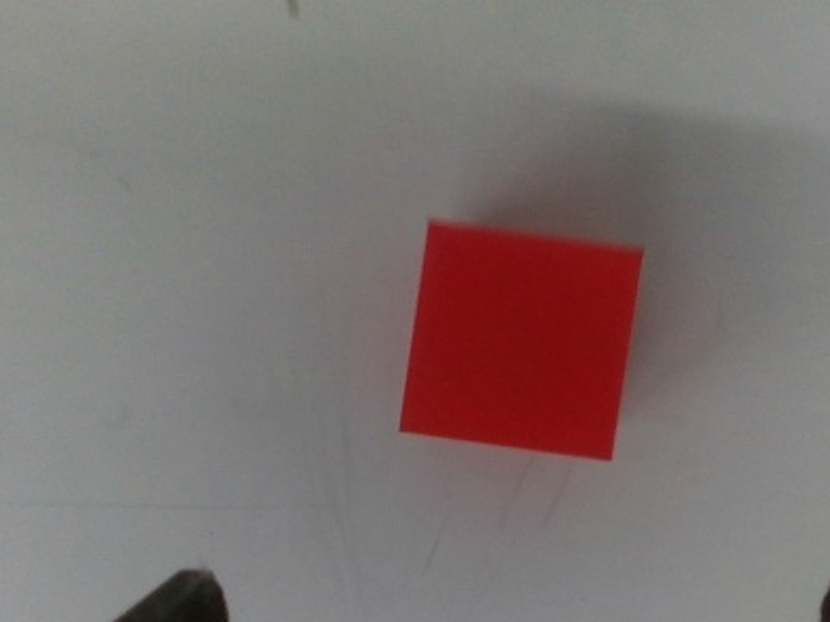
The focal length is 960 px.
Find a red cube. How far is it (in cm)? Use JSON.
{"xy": [525, 296], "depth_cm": 21.9}
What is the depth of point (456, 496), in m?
0.270
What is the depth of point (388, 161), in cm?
26.9
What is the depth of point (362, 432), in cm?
27.0
